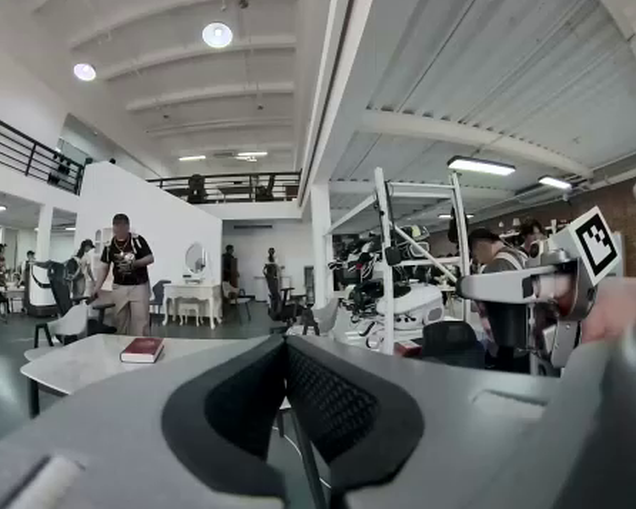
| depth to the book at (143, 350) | 0.79 m |
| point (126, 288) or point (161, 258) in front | point (126, 288) |
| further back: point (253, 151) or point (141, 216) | point (253, 151) |
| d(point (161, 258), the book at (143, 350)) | 3.87 m |
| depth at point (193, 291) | 3.66 m |
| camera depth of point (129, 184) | 3.71 m |
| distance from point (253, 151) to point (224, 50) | 4.61 m |
